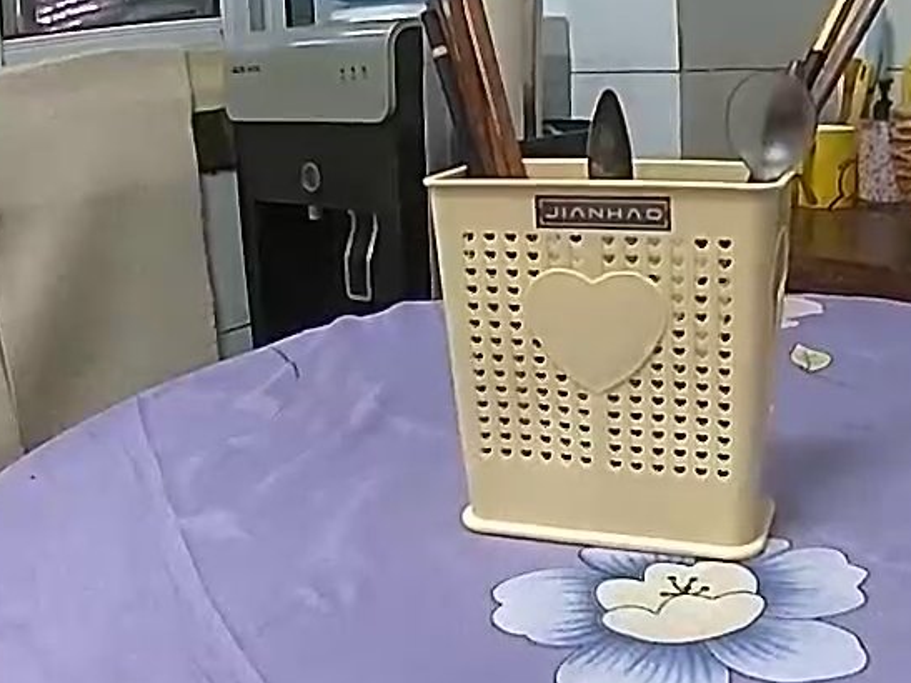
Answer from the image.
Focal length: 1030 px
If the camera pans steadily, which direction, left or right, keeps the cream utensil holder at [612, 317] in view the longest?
Right

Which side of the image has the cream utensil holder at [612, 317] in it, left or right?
Right

